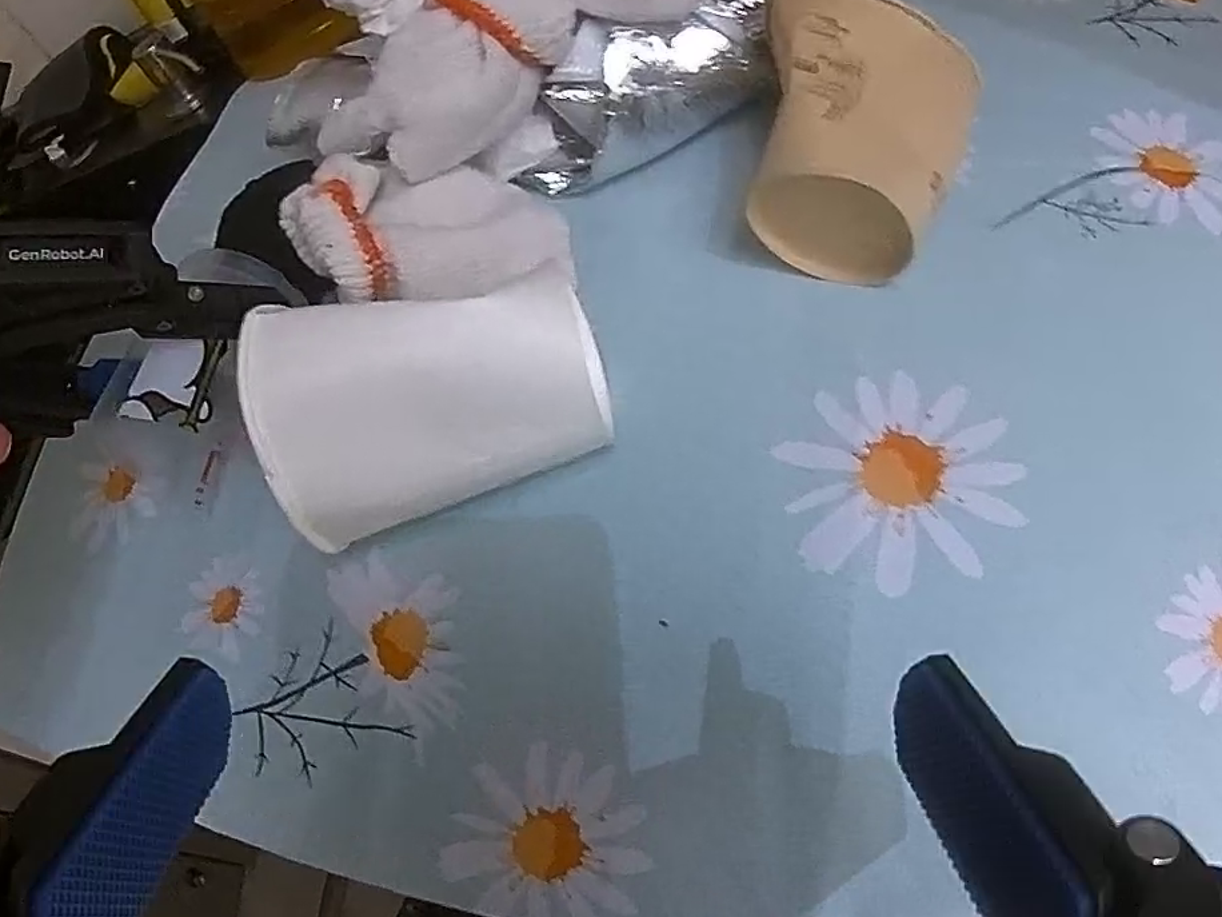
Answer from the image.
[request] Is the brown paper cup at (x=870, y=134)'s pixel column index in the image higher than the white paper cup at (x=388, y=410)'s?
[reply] yes
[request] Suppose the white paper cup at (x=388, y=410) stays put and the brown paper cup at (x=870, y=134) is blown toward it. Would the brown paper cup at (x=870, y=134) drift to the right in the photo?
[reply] no
